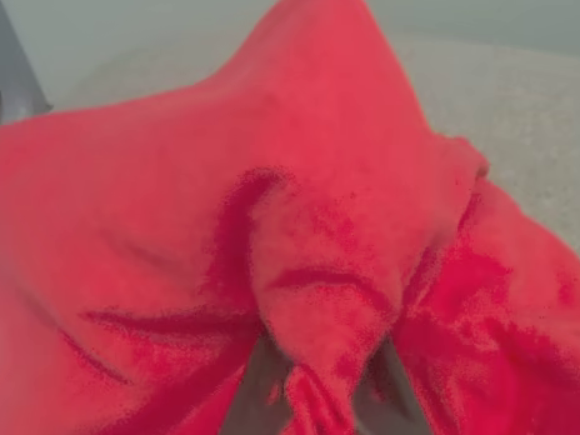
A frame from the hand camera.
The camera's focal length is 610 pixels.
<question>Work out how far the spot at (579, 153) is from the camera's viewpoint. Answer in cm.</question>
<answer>Approx. 24.2 centimeters</answer>
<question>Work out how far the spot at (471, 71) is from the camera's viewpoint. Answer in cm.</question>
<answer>Approx. 29.0 centimeters</answer>
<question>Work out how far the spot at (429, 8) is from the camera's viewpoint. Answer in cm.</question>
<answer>Approx. 56.3 centimeters</answer>
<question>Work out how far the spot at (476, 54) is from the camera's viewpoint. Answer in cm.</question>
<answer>Approx. 30.2 centimeters</answer>
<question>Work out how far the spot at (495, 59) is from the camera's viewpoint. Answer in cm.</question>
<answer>Approx. 29.7 centimeters</answer>
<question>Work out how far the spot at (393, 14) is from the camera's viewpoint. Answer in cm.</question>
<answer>Approx. 57.3 centimeters</answer>
